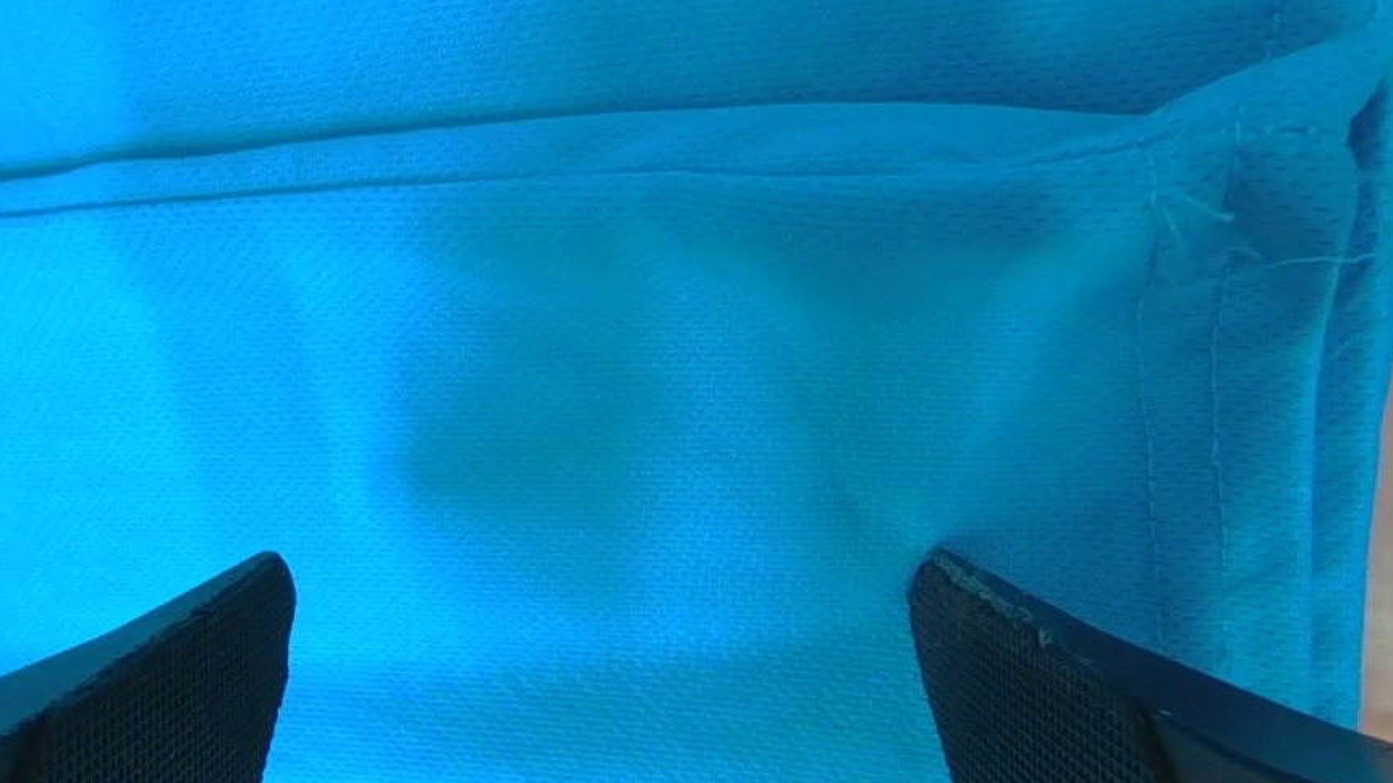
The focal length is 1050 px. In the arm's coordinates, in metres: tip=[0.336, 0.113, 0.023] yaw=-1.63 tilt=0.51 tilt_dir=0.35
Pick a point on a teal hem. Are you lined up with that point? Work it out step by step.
Teal hem: at (1269, 353)
Spot straight below the gripper: (626, 528)
Gap right in the image: about 0.080 m
Gap up in the image: about 0.035 m
Image right, in the arm's axes = (cos(yaw), sin(yaw)) = (cos(-1.63), sin(-1.63)) = (-0.059, -0.998)
Image up, in the arm's axes = (-sin(yaw), cos(yaw)) = (0.998, -0.059)
Move = gap right * image right + gap up * image up = 0.080 * (-0.059, -0.998) + 0.035 * (0.998, -0.059) = (0.030, -0.082) m
Goal = tip + move = (0.336, 0.113) + (0.030, -0.082) = (0.366, 0.031) m
Length of the move = sqrt(0.030^2 + (-0.082)^2) = 0.087 m
Lined up (within 0.02 m)? 0.087 >= 0.02, so no
